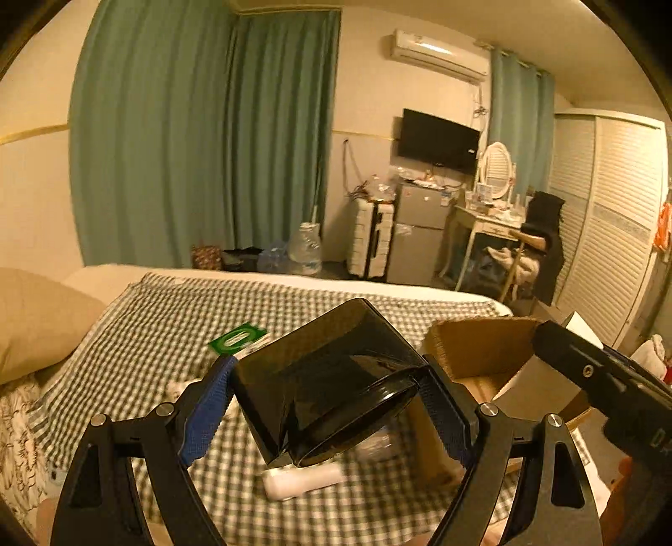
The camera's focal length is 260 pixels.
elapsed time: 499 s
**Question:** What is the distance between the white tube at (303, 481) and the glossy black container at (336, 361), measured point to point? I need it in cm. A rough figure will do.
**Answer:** 27

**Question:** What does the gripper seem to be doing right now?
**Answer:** holding a dark, shiny object over the bed

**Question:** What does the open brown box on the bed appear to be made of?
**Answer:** cardboard

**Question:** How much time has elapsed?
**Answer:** 499 s

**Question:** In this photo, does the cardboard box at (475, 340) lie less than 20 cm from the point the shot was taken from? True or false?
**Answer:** False.

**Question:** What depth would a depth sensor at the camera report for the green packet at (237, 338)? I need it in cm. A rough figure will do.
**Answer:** 40

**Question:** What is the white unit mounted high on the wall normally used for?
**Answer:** cooling or heating the room

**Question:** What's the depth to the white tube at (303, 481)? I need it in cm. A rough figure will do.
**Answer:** 26

